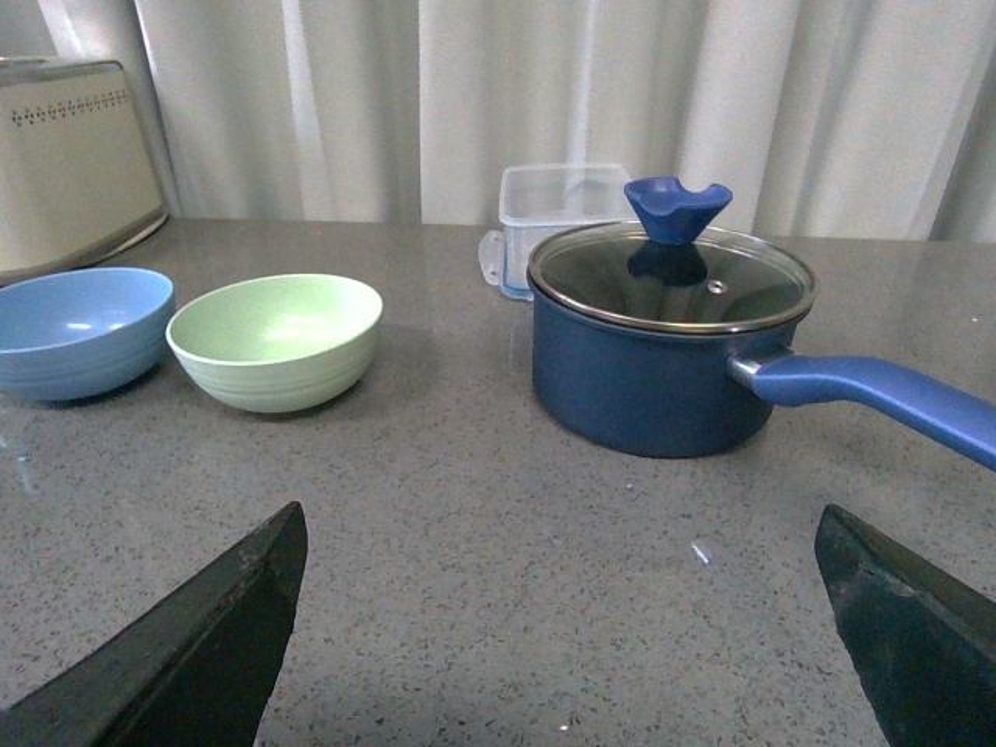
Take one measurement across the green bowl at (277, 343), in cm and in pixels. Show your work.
Actual size ≈ 12.6 cm
Edge pixels: (168, 343), (375, 343)
Size in pixels = 375 − 168 = 207 px
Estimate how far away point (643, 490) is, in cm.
33.9
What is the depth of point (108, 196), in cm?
65.4
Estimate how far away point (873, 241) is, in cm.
70.3
